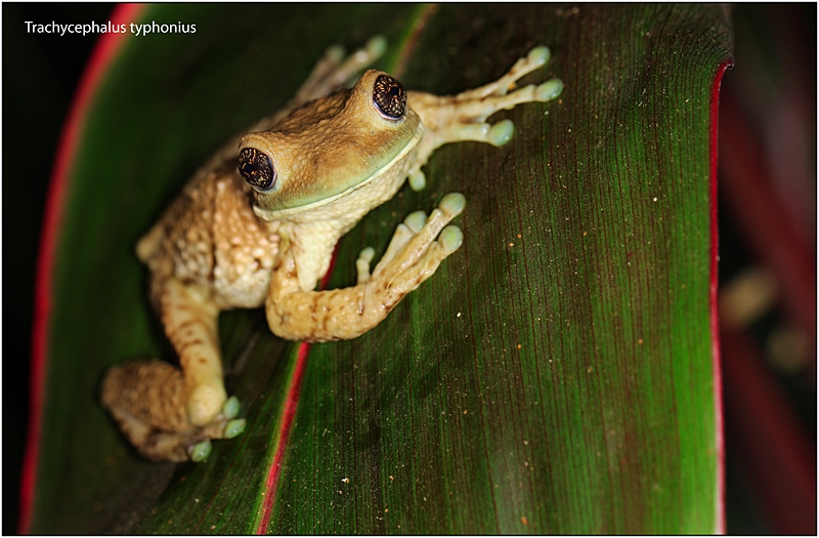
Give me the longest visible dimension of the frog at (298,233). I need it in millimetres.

86 millimeters

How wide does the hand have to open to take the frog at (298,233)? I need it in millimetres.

36 millimeters

